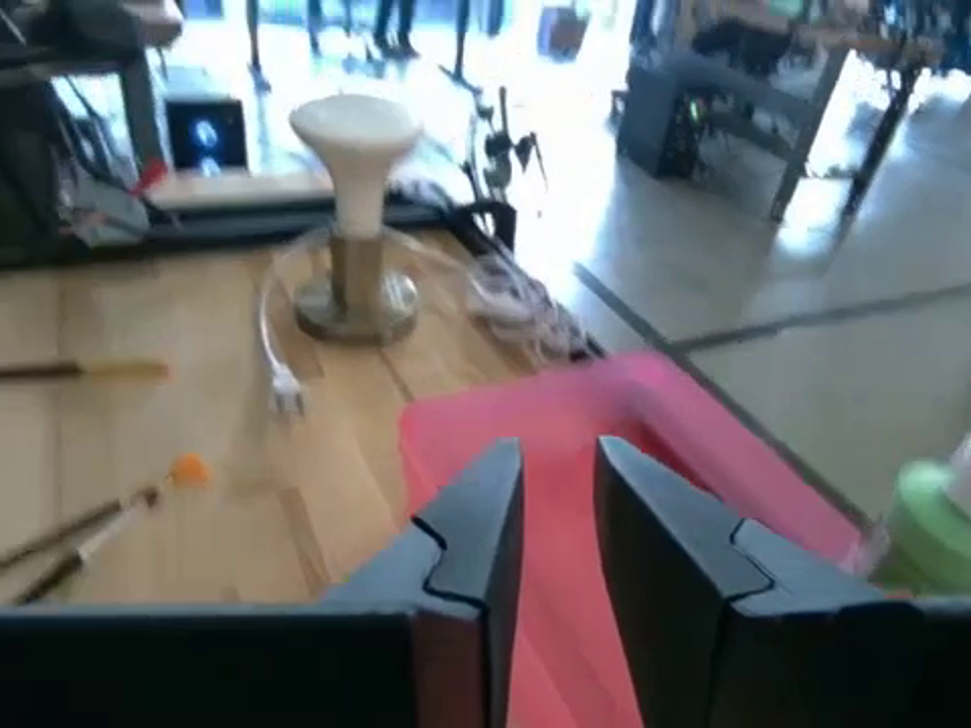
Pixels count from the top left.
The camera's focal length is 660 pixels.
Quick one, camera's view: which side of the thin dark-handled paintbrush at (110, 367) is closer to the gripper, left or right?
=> right
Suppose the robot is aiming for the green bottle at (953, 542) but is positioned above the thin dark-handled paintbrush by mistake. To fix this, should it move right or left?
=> right
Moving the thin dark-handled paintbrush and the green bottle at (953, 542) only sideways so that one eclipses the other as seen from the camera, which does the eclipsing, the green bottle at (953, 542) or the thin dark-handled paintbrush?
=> the green bottle
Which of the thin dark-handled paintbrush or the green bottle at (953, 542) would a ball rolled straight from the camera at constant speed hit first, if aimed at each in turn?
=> the green bottle
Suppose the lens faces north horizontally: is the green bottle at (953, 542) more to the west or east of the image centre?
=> east
